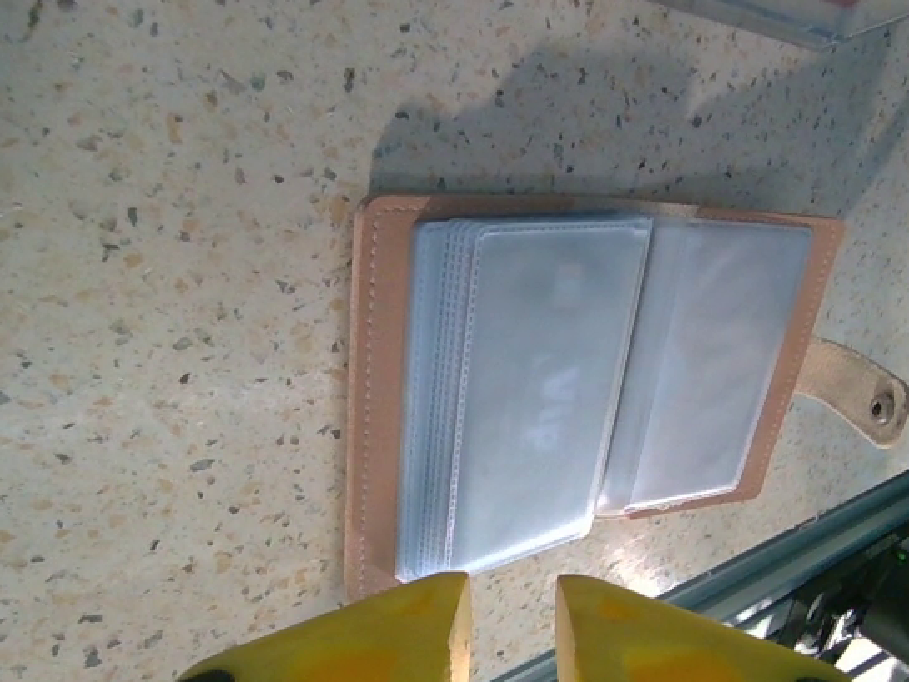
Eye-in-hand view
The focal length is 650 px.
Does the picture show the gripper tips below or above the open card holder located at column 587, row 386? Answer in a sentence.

In the picture, the gripper tips are below the open card holder located at column 587, row 386.

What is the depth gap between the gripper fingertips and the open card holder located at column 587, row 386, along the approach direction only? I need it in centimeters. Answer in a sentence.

The approach depth from the fingertips to the open card holder located at column 587, row 386 is about 8.5 centimeters.

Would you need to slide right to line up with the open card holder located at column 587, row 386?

yes

